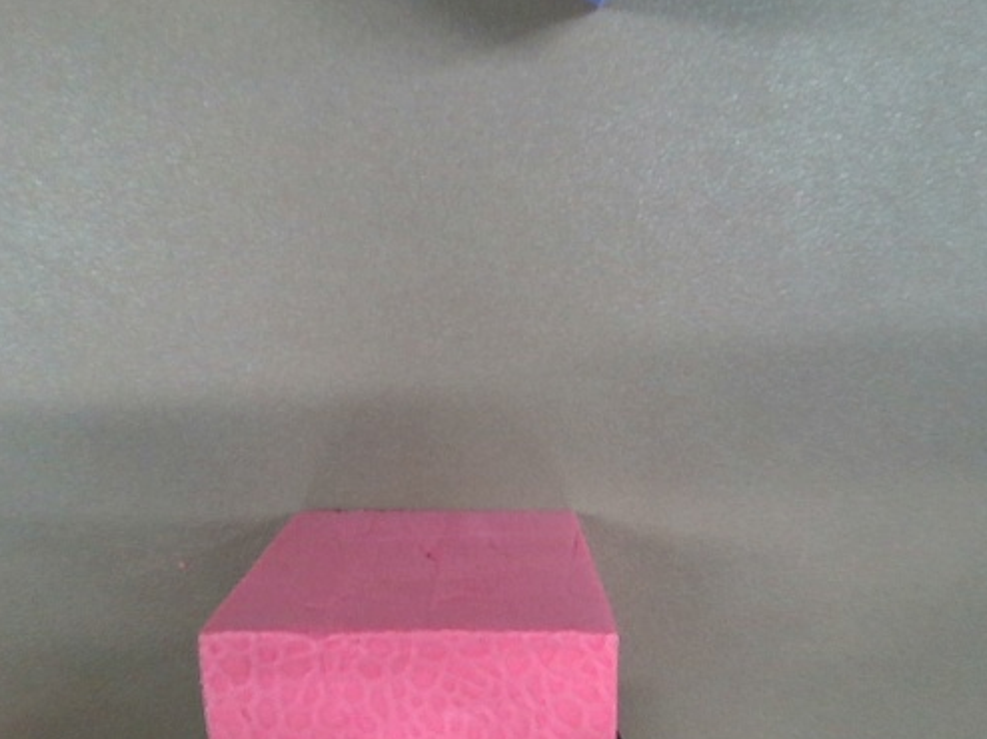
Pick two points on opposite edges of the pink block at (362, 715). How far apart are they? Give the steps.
True size ≈ 5.8 cm
Edges: (207, 717), (614, 714)
Size in the image = √((614 − 207)² + (717 − 714)²) = 407 px
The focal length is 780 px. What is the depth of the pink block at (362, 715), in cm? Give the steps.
Depth = focal length × true size ÷ size in the image = 780 × 5.8 ÷ 407 = 11.1 cm
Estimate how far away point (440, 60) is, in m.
0.149
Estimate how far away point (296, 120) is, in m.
0.151
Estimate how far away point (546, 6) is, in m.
0.147
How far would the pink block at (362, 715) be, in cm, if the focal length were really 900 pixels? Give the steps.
Depth = focal length × true size ÷ size in the image = 900 × 5.8 ÷ 407 = 12.8 cm
